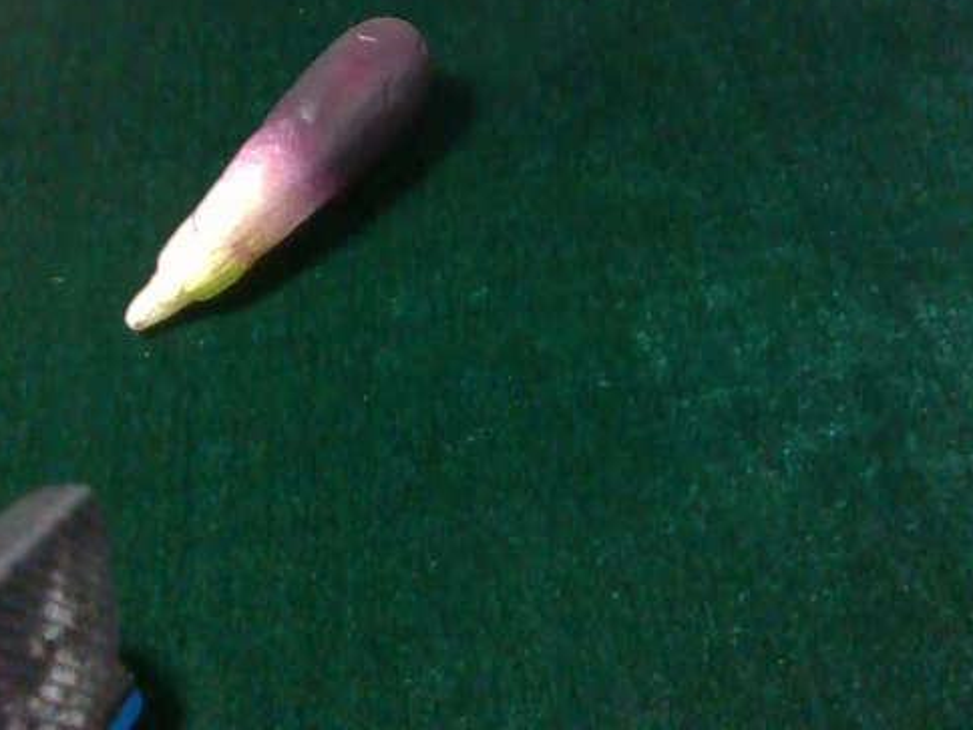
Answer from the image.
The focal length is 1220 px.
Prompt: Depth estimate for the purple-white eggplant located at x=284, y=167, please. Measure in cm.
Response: 48.0

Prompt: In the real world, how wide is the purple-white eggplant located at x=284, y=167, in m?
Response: 0.038

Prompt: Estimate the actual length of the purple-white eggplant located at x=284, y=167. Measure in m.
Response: 0.165

